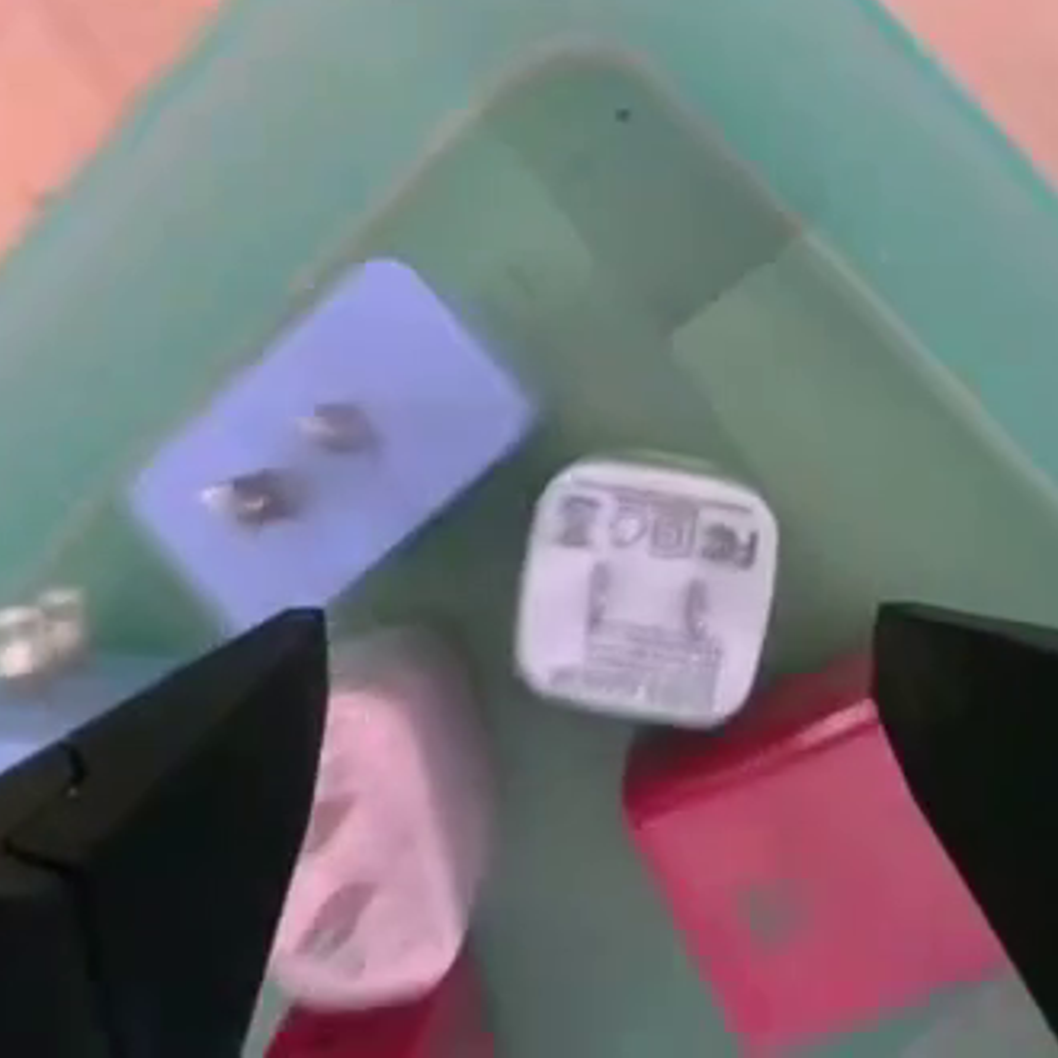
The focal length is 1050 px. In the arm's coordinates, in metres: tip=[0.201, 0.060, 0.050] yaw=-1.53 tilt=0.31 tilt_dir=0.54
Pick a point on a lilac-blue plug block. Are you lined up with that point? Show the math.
Lilac-blue plug block: pixel (379, 363)
Going straight down, the gripper lands at: (628, 607)
Error right in the image ~ -0.029 m
Error up in the image ~ 0.030 m
Image right, in the arm's axes = (cos(yaw), sin(yaw)) = (cos(-1.53), sin(-1.53)) = (0.041, -0.999)
Image up, in the arm's axes = (-sin(yaw), cos(yaw)) = (0.999, 0.041)
Move = error right * image right + error up * image up = -0.029 * (0.041, -0.999) + 0.030 * (0.999, 0.041) = (0.029, 0.030) m
Goal = tip + move = (0.201, 0.060) + (0.029, 0.030) = (0.230, 0.090) m
Distance to move = sqrt(0.029**2 + 0.030**2) = 0.042 m
Lined up (within 0.02 m)? 0.042 >= 0.02, so no
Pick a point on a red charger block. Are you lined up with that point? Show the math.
Red charger block: pixel (828, 918)
Going straight down, the gripper lands at: (628, 607)
Error right in the image ~ 0.029 m
Error up in the image ~ -0.048 m
Image right, in the arm's axes = (cos(yaw), sin(yaw)) = (cos(-1.53), sin(-1.53)) = (0.041, -0.999)
Image up, in the arm's axes = (-sin(yaw), cos(yaw)) = (0.999, 0.041)
Move = error right * image right + error up * image up = 0.029 * (0.041, -0.999) + (-0.048) * (0.999, 0.041) = (-0.047, -0.031) m
Goal = tip + move = (0.201, 0.060) + (-0.047, -0.031) = (0.154, 0.029) m
Distance to move = sqrt((-0.047)**2 + (-0.031)**2) = 0.056 m
Lined up (within 0.02 m)? 0.056 >= 0.02, so no
